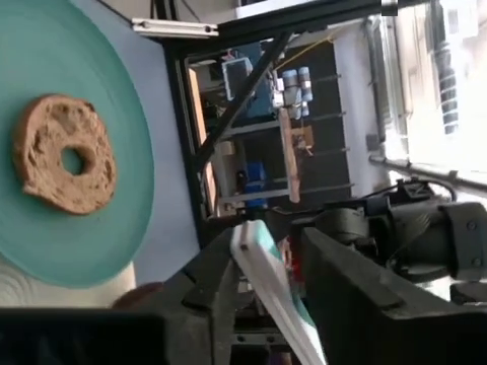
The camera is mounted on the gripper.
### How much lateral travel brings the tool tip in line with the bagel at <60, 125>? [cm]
15.4 cm left

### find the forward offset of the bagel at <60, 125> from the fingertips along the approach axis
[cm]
16.8 cm

